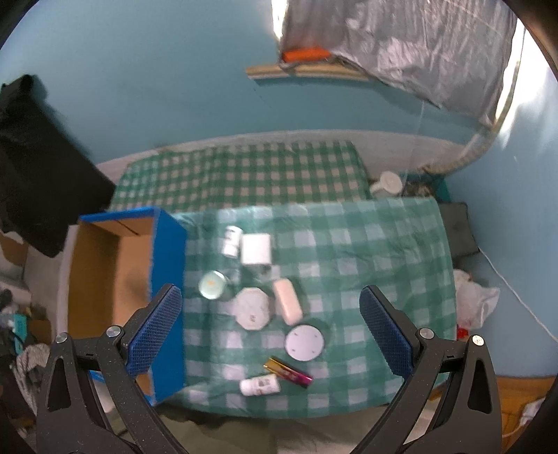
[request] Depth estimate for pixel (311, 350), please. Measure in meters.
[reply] 0.275
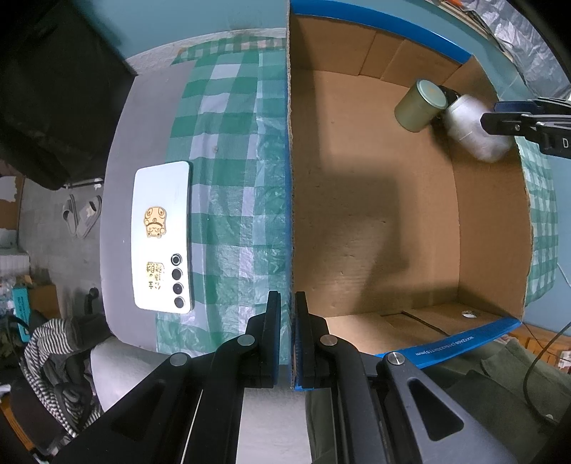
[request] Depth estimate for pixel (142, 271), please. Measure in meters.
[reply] 0.199
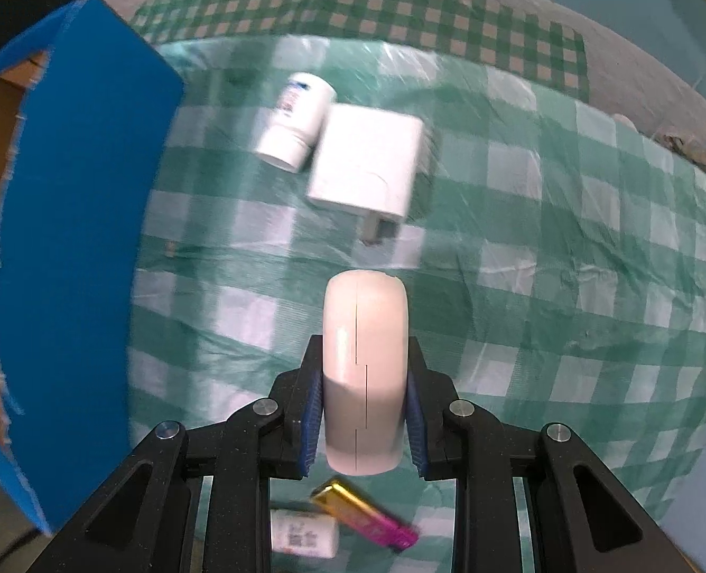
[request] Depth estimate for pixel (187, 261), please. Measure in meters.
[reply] 0.176
